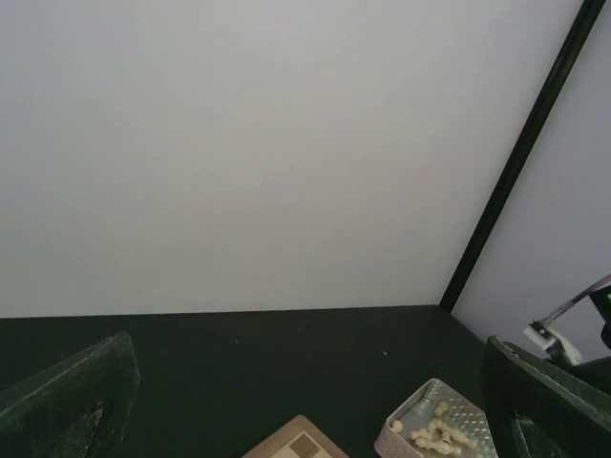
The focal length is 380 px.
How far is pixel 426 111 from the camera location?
0.740 meters

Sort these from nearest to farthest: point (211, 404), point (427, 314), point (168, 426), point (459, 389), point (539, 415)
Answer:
point (539, 415), point (168, 426), point (211, 404), point (459, 389), point (427, 314)

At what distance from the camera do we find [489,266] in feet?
3.163

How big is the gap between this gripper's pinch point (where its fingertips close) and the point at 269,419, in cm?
49.5

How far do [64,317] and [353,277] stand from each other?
57.3 cm

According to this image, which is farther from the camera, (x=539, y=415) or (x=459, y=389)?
(x=459, y=389)

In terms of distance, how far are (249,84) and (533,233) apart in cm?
72.2

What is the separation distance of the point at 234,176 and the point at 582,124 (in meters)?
0.738

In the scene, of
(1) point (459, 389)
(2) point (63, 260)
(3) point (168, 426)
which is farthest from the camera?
(1) point (459, 389)

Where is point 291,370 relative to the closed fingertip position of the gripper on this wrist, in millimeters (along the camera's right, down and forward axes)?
(-26, 201, 535)

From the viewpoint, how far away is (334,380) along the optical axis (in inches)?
25.09

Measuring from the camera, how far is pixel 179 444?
45.9cm

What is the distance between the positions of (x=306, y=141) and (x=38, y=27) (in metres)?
0.399

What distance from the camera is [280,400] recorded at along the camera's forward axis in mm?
566

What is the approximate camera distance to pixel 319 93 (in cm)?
63.4

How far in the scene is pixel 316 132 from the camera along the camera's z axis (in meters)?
0.664

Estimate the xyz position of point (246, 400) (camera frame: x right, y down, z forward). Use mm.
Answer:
(-88, 248, 549)

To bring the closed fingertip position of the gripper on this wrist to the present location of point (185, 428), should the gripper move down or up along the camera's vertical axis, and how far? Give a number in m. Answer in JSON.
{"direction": "down", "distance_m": 0.221}

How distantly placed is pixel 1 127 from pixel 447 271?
97.2cm

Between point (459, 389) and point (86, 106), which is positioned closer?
point (86, 106)

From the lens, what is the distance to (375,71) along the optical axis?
65.6cm

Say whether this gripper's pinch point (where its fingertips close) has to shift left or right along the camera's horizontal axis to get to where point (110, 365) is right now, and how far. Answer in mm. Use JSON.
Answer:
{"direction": "left", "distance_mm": 45}

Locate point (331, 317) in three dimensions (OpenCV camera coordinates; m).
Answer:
(0.054, 0.185, 0.815)

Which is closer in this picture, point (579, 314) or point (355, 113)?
point (355, 113)

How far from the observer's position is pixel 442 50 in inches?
27.14

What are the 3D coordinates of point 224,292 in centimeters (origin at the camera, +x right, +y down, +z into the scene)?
(-16.3, 12.0, 74.4)

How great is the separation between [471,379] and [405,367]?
5.65 inches
